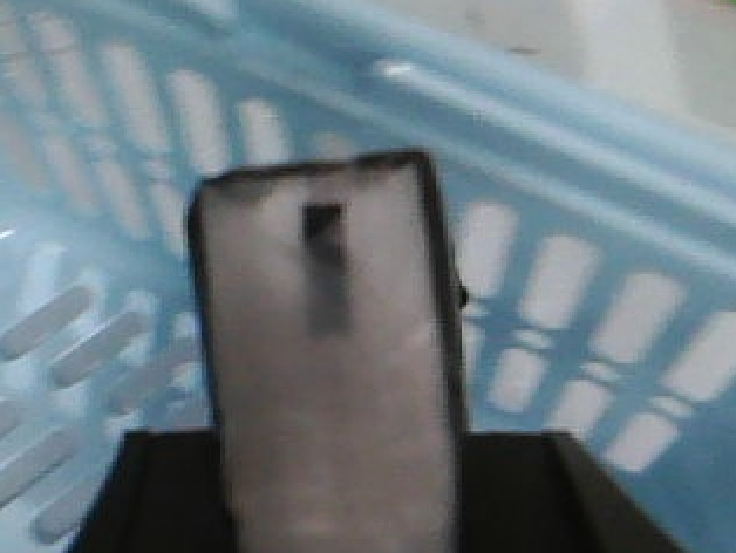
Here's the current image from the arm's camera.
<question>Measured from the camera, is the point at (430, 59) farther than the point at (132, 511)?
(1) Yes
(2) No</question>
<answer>1</answer>
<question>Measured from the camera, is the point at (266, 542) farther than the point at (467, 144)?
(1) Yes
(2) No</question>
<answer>2</answer>
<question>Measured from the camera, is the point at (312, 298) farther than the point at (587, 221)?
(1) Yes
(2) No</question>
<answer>2</answer>
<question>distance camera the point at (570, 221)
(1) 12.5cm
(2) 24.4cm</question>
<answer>2</answer>
